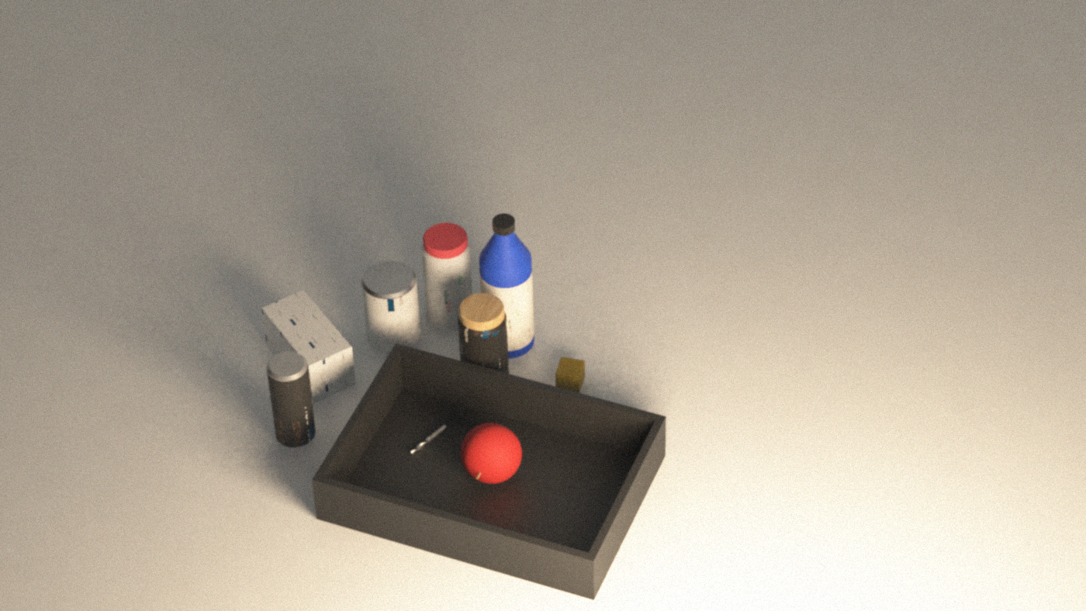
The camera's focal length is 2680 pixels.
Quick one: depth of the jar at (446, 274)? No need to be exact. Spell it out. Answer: Twelve feet
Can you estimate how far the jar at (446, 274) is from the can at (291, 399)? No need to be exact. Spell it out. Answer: One foot
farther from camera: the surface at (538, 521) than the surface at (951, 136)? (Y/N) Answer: N
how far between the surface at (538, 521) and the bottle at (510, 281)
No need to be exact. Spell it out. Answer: One foot
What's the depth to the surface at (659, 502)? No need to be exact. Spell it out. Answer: Eleven feet
